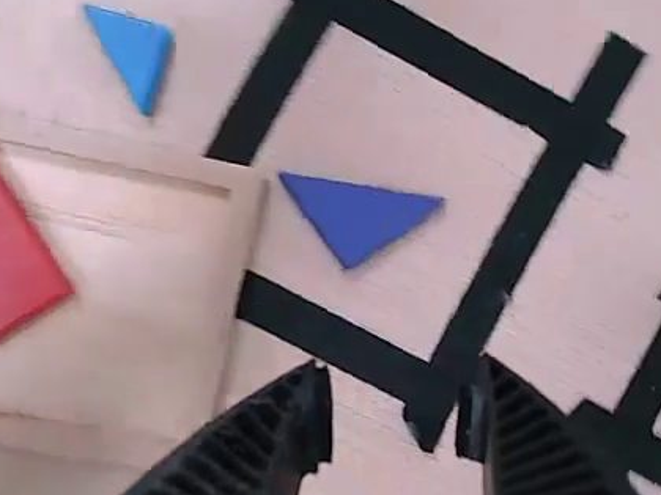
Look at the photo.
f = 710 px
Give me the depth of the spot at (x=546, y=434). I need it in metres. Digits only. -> 0.103
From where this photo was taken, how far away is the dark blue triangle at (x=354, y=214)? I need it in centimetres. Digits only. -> 27.9
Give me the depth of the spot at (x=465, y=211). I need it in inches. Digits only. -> 11.4
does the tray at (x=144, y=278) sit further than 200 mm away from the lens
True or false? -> true
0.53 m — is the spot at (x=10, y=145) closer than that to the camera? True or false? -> true
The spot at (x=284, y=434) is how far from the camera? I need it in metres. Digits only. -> 0.107
